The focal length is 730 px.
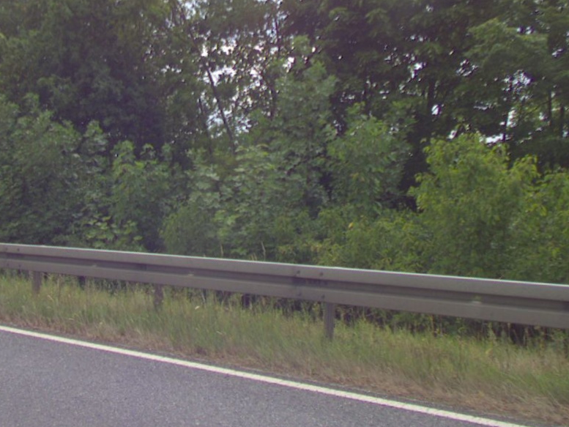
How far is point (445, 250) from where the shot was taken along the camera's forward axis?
8.36 m

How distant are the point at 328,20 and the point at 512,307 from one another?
407 inches

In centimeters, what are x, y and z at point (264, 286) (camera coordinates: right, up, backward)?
(-20, -64, -677)

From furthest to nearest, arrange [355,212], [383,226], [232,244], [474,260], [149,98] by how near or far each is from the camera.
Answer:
[149,98] → [232,244] → [355,212] → [383,226] → [474,260]

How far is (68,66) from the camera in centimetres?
1759

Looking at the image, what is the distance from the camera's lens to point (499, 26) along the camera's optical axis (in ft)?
41.4

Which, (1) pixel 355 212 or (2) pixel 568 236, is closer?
(2) pixel 568 236

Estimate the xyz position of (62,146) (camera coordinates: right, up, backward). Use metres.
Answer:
(-3.74, 1.09, -11.96)

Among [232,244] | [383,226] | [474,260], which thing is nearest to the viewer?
[474,260]

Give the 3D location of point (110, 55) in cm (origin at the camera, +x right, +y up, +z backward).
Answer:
(-416, 372, -1712)

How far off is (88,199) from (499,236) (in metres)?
6.31

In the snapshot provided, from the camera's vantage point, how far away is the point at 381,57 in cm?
1473

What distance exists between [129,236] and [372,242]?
3.96 metres

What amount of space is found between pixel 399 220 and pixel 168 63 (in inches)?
459

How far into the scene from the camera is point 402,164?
421 inches

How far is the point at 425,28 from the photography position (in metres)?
14.9

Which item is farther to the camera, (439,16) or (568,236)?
(439,16)

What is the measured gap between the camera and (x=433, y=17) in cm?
1457

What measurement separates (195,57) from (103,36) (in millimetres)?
3084

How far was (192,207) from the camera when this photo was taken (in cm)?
1149

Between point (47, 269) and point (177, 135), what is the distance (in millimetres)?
13662

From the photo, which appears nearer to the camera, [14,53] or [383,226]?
[383,226]

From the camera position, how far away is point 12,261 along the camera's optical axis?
8.51m
